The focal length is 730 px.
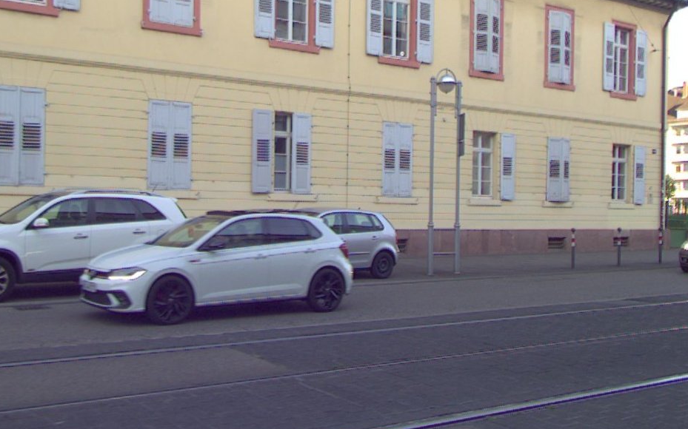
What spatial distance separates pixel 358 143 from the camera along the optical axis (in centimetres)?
2034

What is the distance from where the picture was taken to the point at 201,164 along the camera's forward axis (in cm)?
1740

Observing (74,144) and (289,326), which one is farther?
(74,144)

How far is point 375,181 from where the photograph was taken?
68.0ft

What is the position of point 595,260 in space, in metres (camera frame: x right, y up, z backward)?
(6.56, -1.16, -20.37)

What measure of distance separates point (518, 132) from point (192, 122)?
11.6 metres

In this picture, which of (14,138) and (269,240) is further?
(14,138)

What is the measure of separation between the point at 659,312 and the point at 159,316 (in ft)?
21.5

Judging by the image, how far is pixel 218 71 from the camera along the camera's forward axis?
17.5 m

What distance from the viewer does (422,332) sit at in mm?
8132

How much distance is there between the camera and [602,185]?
88.8 feet

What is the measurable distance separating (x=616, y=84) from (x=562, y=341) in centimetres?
2215

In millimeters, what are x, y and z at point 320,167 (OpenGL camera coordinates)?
(-667, 1206, -19539)

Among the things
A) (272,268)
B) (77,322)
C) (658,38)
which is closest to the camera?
(77,322)

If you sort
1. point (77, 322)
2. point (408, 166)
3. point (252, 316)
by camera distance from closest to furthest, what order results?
point (77, 322) < point (252, 316) < point (408, 166)

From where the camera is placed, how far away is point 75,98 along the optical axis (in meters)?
15.4

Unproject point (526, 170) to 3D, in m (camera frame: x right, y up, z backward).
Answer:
(5.86, 1.39, -24.66)

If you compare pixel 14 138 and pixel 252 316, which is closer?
pixel 252 316

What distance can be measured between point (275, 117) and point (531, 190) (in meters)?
8.93

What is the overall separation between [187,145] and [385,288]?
6.60 m

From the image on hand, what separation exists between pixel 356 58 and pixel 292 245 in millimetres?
10732

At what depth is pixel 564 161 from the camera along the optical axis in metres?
25.7

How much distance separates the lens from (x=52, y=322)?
878cm
